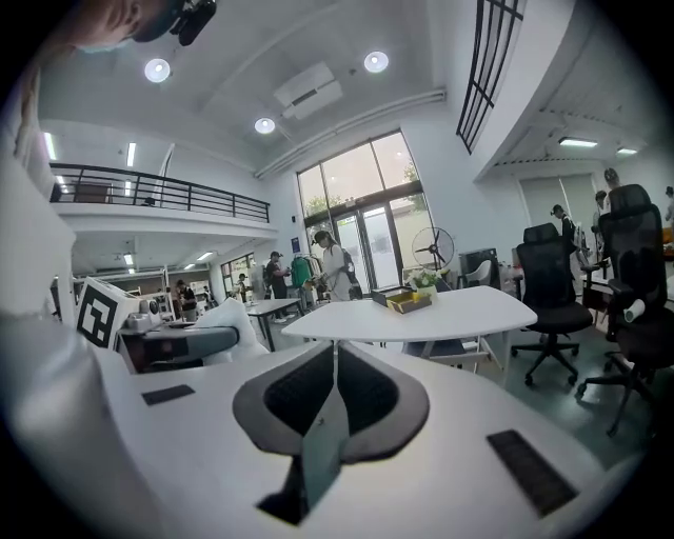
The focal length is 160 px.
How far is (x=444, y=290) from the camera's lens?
108.1cm

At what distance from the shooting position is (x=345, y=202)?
419.6 cm

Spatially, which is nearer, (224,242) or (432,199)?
(432,199)

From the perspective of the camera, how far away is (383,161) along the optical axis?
381.3 centimetres

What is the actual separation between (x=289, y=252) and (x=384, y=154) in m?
4.002

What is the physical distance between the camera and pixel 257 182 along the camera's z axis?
483.9 cm

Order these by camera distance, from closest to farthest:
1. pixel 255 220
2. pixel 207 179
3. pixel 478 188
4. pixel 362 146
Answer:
pixel 478 188 < pixel 207 179 < pixel 362 146 < pixel 255 220

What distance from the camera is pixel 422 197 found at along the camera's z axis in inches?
137.47

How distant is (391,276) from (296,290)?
2.499m

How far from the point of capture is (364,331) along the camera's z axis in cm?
64.2

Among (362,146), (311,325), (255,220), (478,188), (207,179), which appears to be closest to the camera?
(311,325)

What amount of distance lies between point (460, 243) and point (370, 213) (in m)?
2.320

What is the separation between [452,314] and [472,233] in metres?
3.439

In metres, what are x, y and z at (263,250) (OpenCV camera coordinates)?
(-2.603, -0.510, 5.301)

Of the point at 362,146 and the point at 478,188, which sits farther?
the point at 362,146

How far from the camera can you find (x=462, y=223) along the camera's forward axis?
9.544ft

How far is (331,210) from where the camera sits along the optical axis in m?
4.412

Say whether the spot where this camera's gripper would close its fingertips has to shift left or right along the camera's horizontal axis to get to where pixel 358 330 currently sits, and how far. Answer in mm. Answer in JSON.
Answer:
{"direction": "right", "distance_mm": 99}

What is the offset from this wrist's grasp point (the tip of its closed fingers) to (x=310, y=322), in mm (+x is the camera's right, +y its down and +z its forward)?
(-156, 291, 794)

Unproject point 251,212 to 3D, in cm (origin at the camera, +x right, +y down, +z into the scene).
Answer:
(-269.8, -163.5, 448.3)

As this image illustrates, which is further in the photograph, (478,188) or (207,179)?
(207,179)

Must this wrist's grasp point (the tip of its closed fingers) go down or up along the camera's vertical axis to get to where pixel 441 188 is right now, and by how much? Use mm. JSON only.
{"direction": "up", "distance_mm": 1774}

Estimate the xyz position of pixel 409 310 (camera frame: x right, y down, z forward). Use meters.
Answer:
(0.356, 0.227, 0.739)

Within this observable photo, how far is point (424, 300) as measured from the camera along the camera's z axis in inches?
29.53

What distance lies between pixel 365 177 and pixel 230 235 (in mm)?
3989

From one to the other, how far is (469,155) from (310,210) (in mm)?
4532

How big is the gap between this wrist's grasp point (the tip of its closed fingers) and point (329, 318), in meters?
0.857
